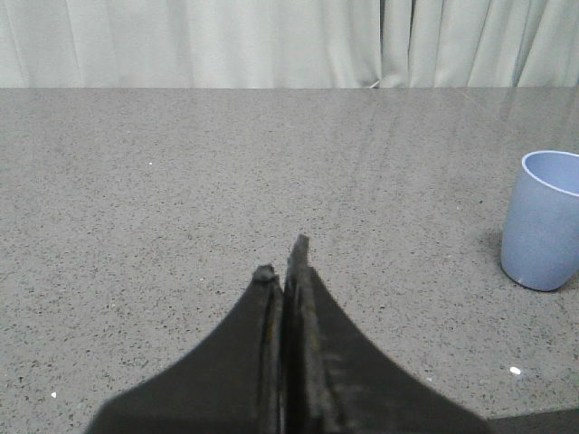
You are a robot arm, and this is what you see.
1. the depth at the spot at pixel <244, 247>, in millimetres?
Approximately 425 mm.
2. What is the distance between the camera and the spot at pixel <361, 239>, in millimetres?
It's about 443 mm away.
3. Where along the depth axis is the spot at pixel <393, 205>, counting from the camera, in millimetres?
498 mm or so.
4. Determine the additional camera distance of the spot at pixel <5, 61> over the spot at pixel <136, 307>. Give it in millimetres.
371 mm.
